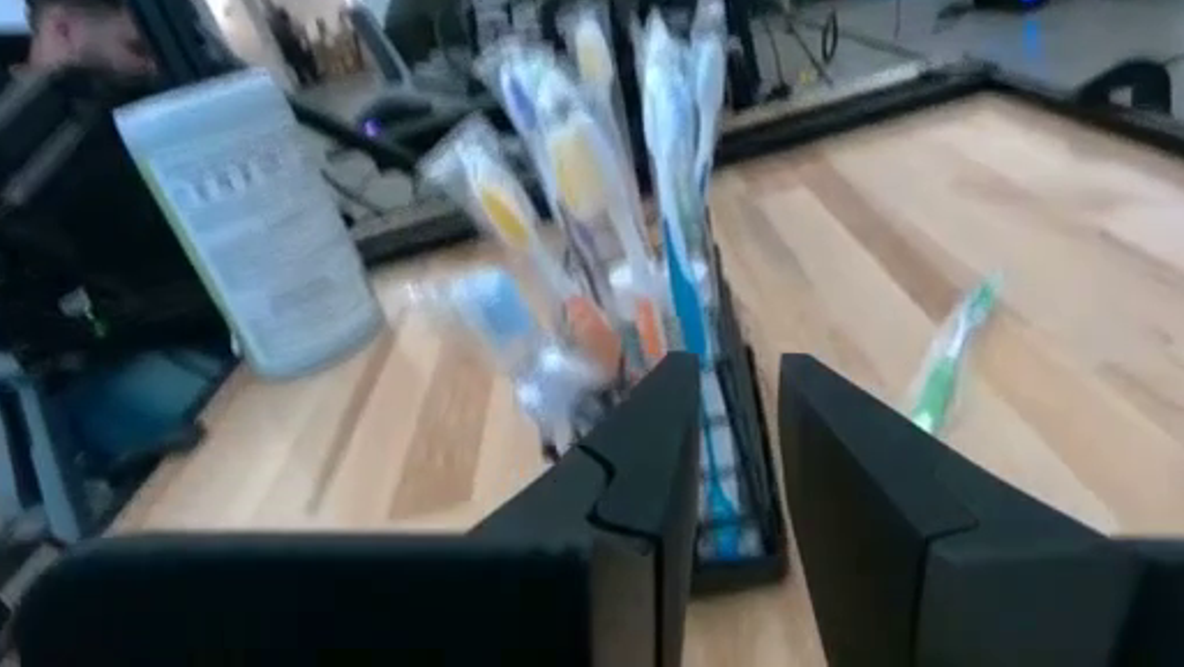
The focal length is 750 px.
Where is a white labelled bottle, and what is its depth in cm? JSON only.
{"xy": [213, 137], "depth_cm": 50.4}
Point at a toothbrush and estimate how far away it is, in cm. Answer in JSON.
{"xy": [972, 312], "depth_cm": 40.3}
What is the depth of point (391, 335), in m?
0.59
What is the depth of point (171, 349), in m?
0.88
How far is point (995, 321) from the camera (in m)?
0.40
